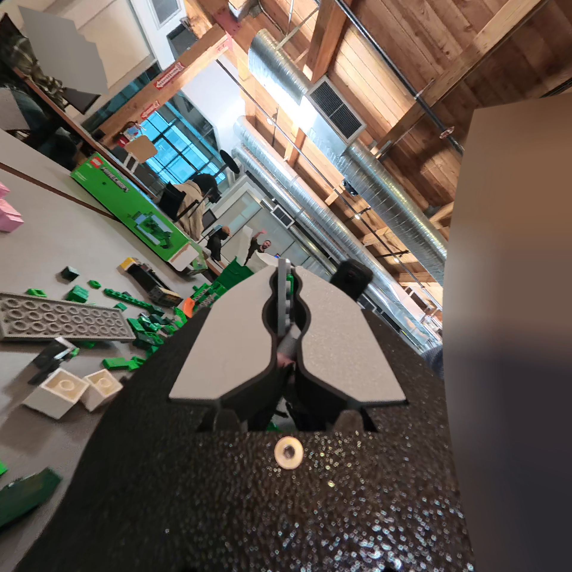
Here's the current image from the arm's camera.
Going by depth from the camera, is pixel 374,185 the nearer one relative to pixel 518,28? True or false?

False

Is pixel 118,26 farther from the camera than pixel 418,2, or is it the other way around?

pixel 118,26

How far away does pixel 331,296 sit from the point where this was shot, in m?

0.1

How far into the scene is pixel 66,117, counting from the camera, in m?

1.8

